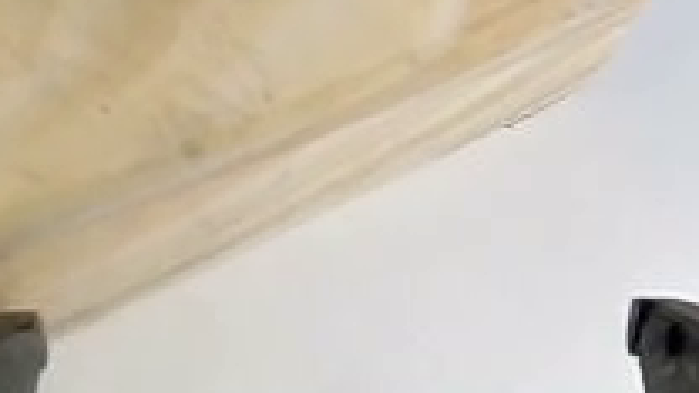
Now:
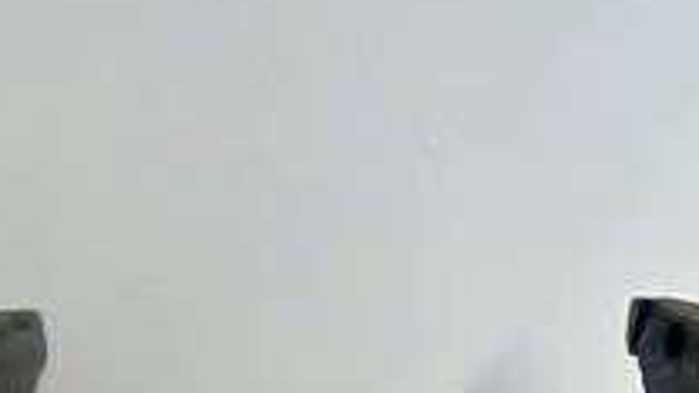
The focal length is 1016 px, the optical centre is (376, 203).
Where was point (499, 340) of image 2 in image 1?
out of view
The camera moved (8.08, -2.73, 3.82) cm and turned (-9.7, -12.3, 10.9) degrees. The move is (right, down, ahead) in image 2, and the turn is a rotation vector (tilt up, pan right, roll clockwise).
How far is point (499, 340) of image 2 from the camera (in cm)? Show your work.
Match in image 1: out of view, so can't triangulate
Estimated depth ≈ 12.9 cm
